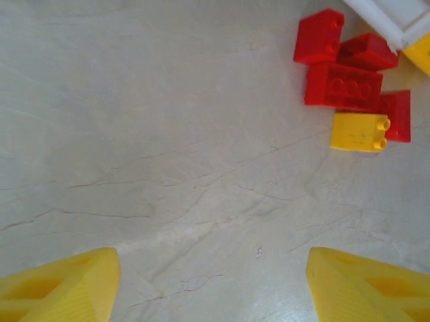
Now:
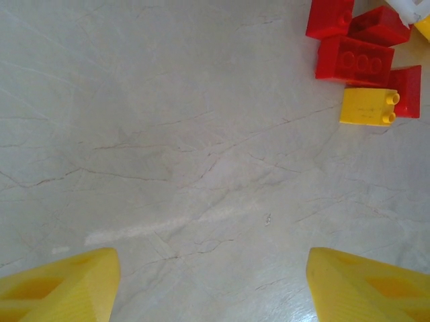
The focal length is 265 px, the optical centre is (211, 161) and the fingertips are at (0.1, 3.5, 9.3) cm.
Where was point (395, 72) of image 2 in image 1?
[384, 97]
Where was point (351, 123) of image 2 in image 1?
[342, 149]
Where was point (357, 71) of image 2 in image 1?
[347, 97]
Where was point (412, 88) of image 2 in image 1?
[402, 113]
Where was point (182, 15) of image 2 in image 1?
[163, 43]
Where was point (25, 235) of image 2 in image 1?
out of view
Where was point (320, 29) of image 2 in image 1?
[308, 55]
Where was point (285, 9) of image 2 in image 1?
[271, 36]
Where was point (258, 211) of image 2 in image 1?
[248, 243]
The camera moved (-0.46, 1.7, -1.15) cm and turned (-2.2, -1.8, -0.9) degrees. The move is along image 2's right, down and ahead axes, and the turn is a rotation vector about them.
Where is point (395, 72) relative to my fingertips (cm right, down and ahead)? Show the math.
Match in image 1: (384, 97)
Lens distortion: small, but the point shifts too little to triangulate reliably
Estimated depth ≈ 22.9 cm
Right of the camera ≈ 16.2 cm
Down from the camera ≈ -7.9 cm
From the fingertips = (right, down, depth) - fingertips = (16.2, -7.9, 22.9) - (0.1, 3.5, 9.3) = (16.1, -11.4, 13.6) cm
Between the fingers? no
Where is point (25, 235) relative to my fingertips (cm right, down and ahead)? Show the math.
Match in image 1: out of view, so can't triangulate
Estimated depth ≈ 17.2 cm
Right of the camera ≈ -12.3 cm
Down from the camera ≈ 4.9 cm
From the fingertips = (right, down, depth) - fingertips = (-12.3, 4.9, 17.2) - (0.1, 3.5, 9.3) = (-12.4, 1.4, 7.9) cm
Between the fingers? no
